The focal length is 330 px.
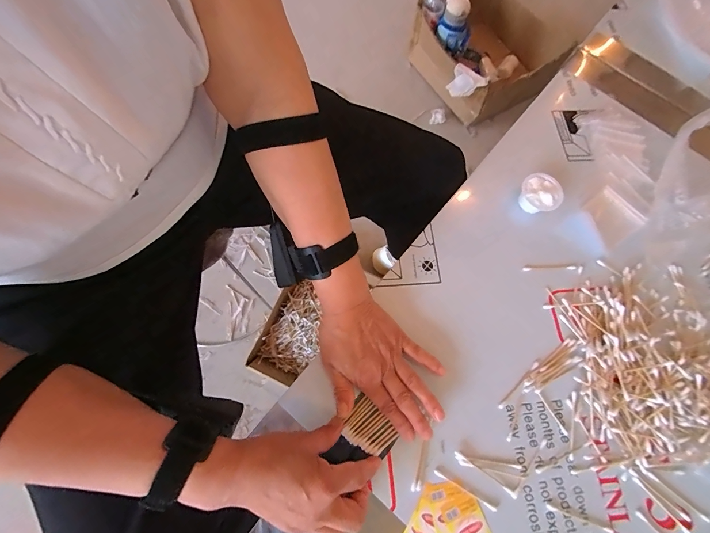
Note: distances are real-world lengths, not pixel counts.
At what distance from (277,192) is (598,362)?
1.333 ft

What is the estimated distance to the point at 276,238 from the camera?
13.57 inches

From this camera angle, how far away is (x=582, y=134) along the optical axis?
0.493m

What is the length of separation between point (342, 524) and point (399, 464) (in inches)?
3.33

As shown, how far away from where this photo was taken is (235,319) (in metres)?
0.811

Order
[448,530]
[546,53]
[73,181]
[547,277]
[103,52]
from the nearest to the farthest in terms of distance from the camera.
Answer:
1. [103,52]
2. [73,181]
3. [448,530]
4. [547,277]
5. [546,53]

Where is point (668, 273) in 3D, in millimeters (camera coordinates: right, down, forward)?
(412, 9, 428)

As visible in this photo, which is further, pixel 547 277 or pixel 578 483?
pixel 547 277

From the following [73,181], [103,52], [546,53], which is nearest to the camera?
[103,52]

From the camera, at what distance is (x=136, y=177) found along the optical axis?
0.668 feet

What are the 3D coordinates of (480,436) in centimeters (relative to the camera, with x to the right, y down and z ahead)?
(13.6, 18.5, 35.4)

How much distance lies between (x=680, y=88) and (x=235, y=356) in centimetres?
104.6

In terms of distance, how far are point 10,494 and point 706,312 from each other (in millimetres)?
1294

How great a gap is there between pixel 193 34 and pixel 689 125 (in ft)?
1.876

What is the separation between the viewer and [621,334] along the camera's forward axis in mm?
382

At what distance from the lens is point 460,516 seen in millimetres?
331

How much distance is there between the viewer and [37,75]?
146 mm

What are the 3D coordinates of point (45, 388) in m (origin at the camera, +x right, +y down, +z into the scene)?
(-0.223, 0.088, 0.234)

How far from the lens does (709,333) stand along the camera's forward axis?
40.9cm

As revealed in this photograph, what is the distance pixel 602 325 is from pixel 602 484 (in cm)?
17.2

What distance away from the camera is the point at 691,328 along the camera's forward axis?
0.408 meters

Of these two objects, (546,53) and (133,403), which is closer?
(133,403)

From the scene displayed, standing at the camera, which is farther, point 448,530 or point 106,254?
point 448,530
